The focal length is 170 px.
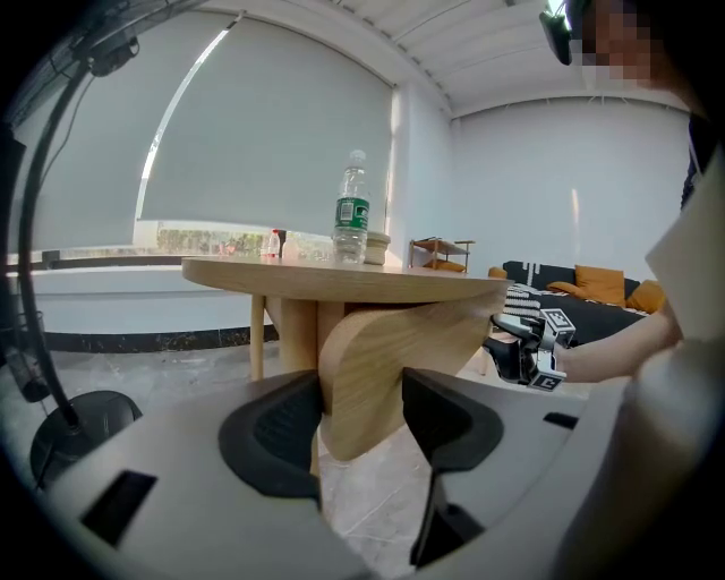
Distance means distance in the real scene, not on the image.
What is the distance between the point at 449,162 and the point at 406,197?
1.289 m

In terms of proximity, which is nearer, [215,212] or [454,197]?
[215,212]

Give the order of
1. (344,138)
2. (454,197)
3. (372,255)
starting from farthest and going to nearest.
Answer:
(454,197), (344,138), (372,255)

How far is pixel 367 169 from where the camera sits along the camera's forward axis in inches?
55.00

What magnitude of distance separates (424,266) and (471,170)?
1.697 metres

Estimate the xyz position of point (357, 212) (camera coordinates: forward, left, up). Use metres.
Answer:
(0.305, 0.007, 0.136)

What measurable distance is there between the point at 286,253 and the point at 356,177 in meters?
0.784

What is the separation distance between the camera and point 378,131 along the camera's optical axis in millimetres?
1398

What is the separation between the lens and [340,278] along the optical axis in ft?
0.258

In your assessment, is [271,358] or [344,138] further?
[344,138]

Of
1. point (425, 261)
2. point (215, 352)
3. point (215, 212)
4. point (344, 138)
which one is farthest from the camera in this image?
point (425, 261)

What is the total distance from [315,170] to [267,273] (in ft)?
4.505

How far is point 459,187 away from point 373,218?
159.4 cm

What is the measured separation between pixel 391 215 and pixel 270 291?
1711mm

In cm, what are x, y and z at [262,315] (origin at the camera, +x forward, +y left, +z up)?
(41.1, 25.9, -7.9)

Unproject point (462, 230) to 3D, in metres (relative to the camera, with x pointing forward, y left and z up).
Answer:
(2.097, -1.390, 0.754)

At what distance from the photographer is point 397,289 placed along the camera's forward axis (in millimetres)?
88

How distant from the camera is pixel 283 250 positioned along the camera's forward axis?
0.963 metres

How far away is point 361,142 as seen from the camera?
1.305m

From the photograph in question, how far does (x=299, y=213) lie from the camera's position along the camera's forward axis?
3.649 ft

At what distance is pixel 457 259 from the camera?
84.20 inches

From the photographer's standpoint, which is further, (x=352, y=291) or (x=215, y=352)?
(x=215, y=352)

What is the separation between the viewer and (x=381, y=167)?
1.495 meters
